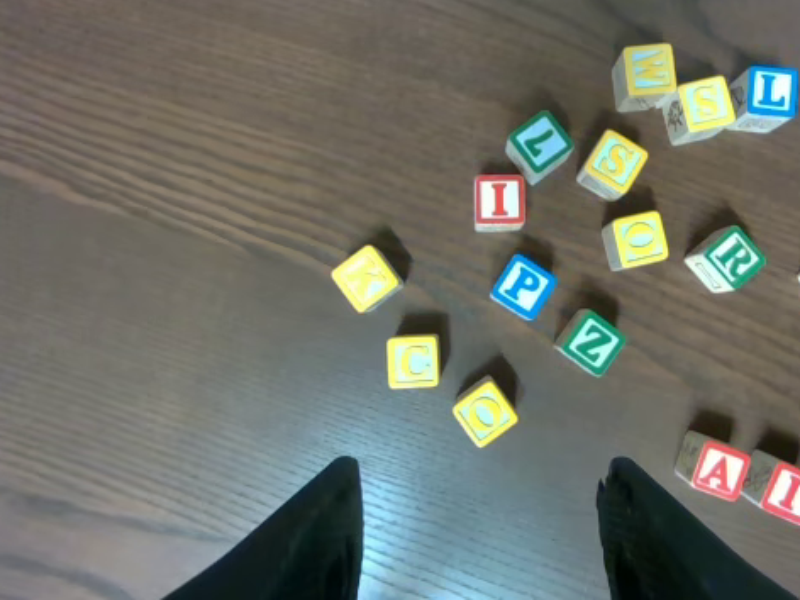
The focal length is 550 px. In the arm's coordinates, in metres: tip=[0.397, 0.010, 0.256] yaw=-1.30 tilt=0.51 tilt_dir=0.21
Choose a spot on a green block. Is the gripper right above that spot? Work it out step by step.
Green block: pixel (592, 343)
Where the gripper would land: (462, 370)
Gap right in the image: about 0.078 m
Gap up in the image: about 0.018 m
Image right, in the arm's axes = (cos(yaw), sin(yaw)) = (cos(-1.30), sin(-1.30)) = (0.267, -0.964)
Image up, in the arm's axes = (-sin(yaw), cos(yaw)) = (0.964, 0.267)
Move = gap right * image right + gap up * image up = 0.078 * (0.267, -0.964) + 0.018 * (0.964, 0.267) = (0.038, -0.070) m
Target = tip + move = (0.397, 0.010) + (0.038, -0.070) = (0.435, -0.060) m
Distance to move = sqrt(0.038^2 + (-0.070)^2) = 0.080 m
Lined up (within 0.02 m)? 0.080 >= 0.02, so no
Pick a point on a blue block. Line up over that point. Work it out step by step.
Blue block: pixel (524, 288)
Where the gripper would land: (462, 370)
Gap right in the image: about 0.037 m
Gap up in the image: about 0.050 m
Image right, in the arm's axes = (cos(yaw), sin(yaw)) = (cos(-1.30), sin(-1.30)) = (0.267, -0.964)
Image up, in the arm's axes = (-sin(yaw), cos(yaw)) = (0.964, 0.267)
Move = gap right * image right + gap up * image up = 0.037 * (0.267, -0.964) + 0.050 * (0.964, 0.267) = (0.058, -0.022) m
Target = tip + move = (0.397, 0.010) + (0.058, -0.022) = (0.455, -0.012) m
Distance to move = sqrt(0.058^2 + (-0.022)^2) = 0.062 m
Already lined up (within 0.02 m)? 0.062 >= 0.02, so no
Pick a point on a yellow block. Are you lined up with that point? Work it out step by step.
Yellow block: pixel (485, 414)
Where the gripper would land: (462, 370)
Gap right in the image: about 0.014 m
Gap up in the image: about -0.025 m
Image right, in the arm's axes = (cos(yaw), sin(yaw)) = (cos(-1.30), sin(-1.30)) = (0.267, -0.964)
Image up, in the arm's axes = (-sin(yaw), cos(yaw)) = (0.964, 0.267)
Move = gap right * image right + gap up * image up = 0.014 * (0.267, -0.964) + (-0.025) * (0.964, 0.267) = (-0.020, -0.020) m
Target = tip + move = (0.397, 0.010) + (-0.020, -0.020) = (0.377, -0.010) m
Distance to move = sqrt((-0.020)^2 + (-0.020)^2) = 0.028 m
Lined up (within 0.02 m)? 0.028 >= 0.02, so no
